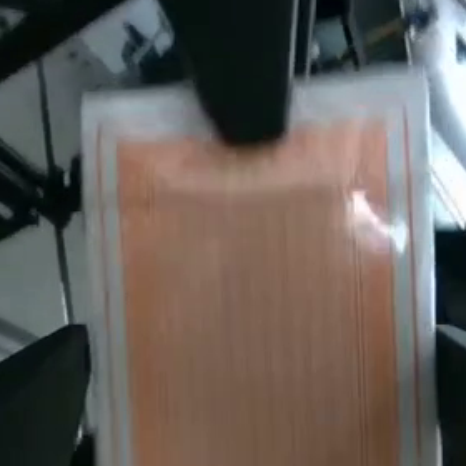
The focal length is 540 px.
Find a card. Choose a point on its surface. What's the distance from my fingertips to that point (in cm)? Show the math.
Where the fingertips would meet: pixel (262, 344), depth ≈ 11.0 cm
Card: pixel (258, 293), depth ≈ 9.8 cm
Ahead = object depth - fingertip depth = 9.8 - 11.0 = -1.2 cm
Right of the fingertips ≈ -0.2 cm
Down from the fingertips ≈ -1.1 cm
Distance = sqrt(ahead^2 + right^2 + down^2) = sqrt((-1.2)^2 + (-0.2)^2 + (-1.1)^2) = 1.6 cm
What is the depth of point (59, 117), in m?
3.297
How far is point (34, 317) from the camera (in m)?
2.207
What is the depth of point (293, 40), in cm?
9.6
